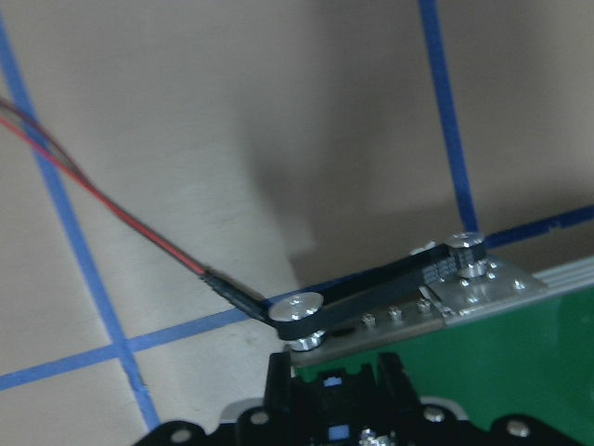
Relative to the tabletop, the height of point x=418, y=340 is 2.9in.
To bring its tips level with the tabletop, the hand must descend 4.8in.
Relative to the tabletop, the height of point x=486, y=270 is 1.5in.
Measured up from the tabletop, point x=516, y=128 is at 0.0in.
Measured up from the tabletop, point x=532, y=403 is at 2.8in.
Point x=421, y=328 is 2.9in above the tabletop.
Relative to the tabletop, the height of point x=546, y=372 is 2.8in.
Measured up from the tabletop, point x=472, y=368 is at 2.8in.
